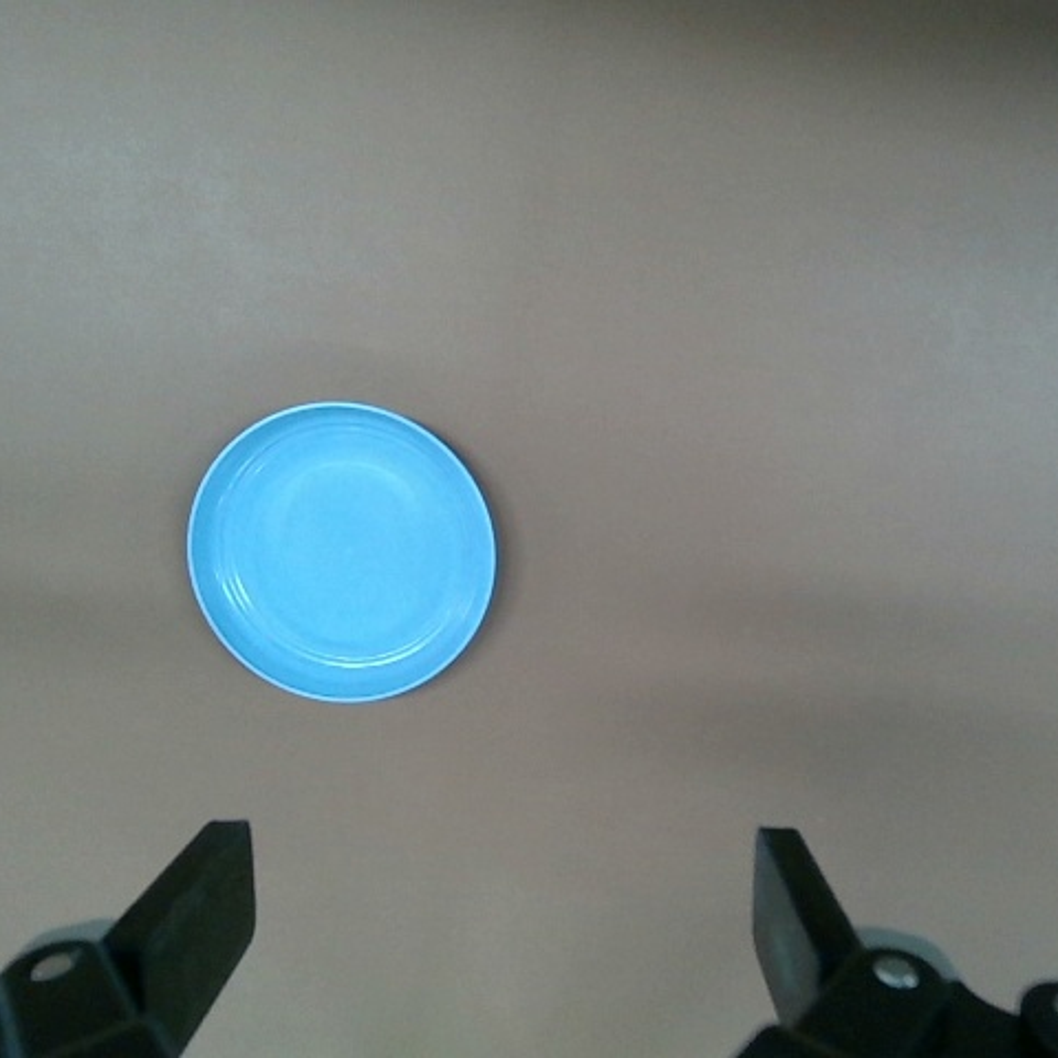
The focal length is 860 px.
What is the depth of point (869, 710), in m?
0.593
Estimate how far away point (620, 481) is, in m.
0.568
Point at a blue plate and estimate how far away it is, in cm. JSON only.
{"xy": [338, 523], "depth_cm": 56.4}
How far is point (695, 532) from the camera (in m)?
0.574
